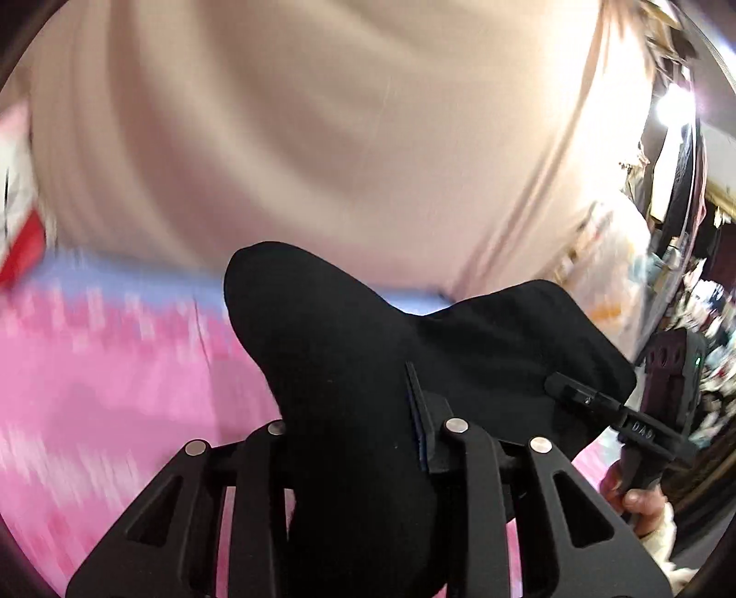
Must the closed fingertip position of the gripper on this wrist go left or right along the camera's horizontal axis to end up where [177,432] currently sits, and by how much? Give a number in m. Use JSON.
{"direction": "left", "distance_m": 0.210}

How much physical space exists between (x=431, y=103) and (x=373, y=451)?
1.430ft

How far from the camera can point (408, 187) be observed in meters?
0.43

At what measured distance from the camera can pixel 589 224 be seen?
565 mm

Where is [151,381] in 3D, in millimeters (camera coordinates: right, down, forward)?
(-275, 105, 275)

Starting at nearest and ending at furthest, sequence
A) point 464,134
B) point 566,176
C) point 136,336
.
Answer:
point 136,336
point 464,134
point 566,176

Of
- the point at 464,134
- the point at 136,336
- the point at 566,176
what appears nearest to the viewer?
the point at 136,336

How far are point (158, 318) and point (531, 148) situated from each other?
74.5 centimetres

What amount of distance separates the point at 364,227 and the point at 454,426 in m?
0.41

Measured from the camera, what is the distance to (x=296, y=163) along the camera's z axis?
0.35 metres

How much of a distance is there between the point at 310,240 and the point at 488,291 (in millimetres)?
503

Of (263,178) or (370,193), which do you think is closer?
(263,178)

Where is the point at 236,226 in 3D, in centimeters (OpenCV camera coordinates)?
(-19.8, -11.2, 39.2)

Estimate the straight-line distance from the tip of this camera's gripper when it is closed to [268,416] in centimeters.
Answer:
23.9

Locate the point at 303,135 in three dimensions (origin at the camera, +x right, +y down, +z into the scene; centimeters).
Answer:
(-8.2, -21.7, 32.1)

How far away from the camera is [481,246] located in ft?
2.03

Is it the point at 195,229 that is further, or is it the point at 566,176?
the point at 566,176

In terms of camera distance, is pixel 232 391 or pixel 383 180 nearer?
pixel 232 391

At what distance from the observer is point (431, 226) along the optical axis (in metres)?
0.50

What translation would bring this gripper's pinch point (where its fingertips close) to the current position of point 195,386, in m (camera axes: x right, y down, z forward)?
(-0.217, 0.076, 0.172)

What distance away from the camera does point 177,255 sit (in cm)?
42.0

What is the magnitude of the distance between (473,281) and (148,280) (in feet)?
2.45

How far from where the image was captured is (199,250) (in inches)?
16.81

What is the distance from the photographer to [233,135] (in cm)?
29.0

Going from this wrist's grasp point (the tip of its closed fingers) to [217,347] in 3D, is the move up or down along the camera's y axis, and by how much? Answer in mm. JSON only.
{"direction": "down", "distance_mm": 34}

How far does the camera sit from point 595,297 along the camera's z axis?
0.57 meters

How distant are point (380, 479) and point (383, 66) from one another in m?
0.42
